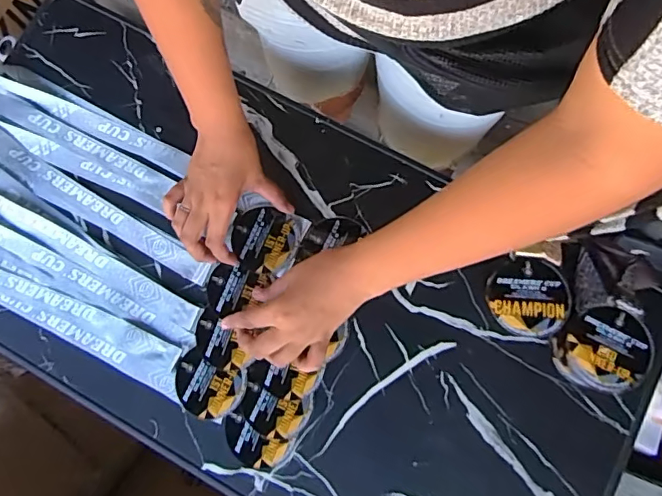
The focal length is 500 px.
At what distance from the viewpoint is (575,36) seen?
36.1cm

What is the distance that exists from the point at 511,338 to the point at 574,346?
2.31 inches

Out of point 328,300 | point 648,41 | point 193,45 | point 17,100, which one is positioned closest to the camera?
point 648,41

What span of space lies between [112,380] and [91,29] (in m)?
0.408

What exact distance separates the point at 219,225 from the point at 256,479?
256 millimetres

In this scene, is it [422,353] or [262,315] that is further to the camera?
[422,353]

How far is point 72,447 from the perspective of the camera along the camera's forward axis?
671 mm

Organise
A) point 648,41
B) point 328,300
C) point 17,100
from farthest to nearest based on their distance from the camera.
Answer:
1. point 17,100
2. point 328,300
3. point 648,41

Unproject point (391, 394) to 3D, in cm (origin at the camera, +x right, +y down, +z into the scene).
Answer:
(5.5, 14.4, 54.8)

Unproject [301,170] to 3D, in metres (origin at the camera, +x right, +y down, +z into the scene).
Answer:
(-0.036, -0.090, 0.557)

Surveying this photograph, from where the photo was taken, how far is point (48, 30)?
0.538 metres

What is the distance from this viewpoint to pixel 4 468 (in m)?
0.573

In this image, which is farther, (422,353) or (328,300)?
(422,353)

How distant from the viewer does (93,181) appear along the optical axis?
533mm

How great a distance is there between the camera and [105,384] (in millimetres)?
526

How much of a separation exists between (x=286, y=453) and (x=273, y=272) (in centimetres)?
17.9

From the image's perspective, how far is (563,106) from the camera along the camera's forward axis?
32.1 cm

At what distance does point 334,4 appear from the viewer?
0.334m

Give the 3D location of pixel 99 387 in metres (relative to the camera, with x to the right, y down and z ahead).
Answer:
(-0.248, 0.146, 0.525)

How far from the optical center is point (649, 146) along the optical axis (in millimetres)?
279

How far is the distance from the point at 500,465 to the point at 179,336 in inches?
13.57

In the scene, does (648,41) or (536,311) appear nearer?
(648,41)

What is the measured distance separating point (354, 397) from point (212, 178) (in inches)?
10.50
